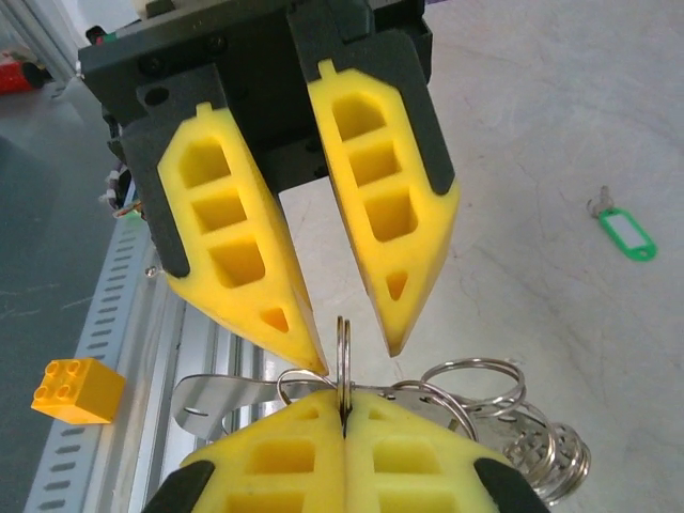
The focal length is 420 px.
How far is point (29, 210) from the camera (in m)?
0.451
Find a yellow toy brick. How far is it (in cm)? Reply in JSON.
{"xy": [79, 390], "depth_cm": 26.1}
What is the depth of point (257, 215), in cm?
9.3
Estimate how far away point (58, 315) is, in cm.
35.5
